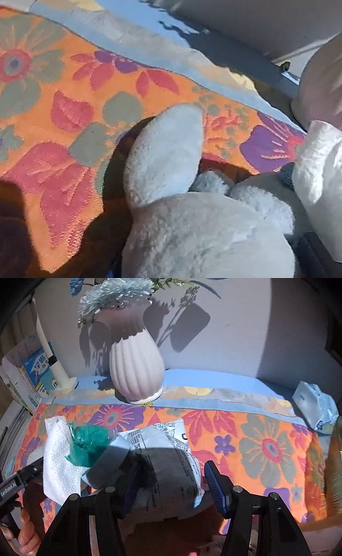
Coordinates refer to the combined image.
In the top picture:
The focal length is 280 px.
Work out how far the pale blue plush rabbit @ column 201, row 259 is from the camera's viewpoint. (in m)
0.075 m
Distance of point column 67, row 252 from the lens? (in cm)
11.3 cm
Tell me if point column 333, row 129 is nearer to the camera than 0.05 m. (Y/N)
N
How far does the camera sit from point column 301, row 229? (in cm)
10.6 cm
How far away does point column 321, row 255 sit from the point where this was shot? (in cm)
8.2 cm
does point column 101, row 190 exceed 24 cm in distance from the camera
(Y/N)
N
